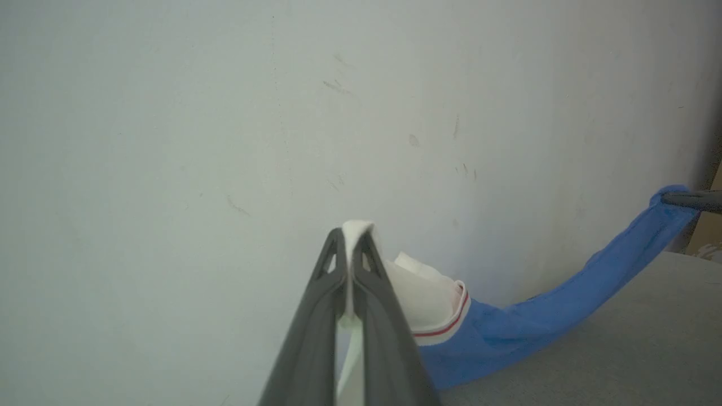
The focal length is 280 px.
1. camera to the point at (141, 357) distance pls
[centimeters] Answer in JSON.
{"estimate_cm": 27.1}
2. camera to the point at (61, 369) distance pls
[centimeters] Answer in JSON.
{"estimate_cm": 24.4}
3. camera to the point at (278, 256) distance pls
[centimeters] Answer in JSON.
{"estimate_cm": 29.3}
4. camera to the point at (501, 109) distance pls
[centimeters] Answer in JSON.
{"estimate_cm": 35.2}
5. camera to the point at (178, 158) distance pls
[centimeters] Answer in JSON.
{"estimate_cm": 22.9}
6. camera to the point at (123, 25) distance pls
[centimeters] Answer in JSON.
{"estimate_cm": 19.0}
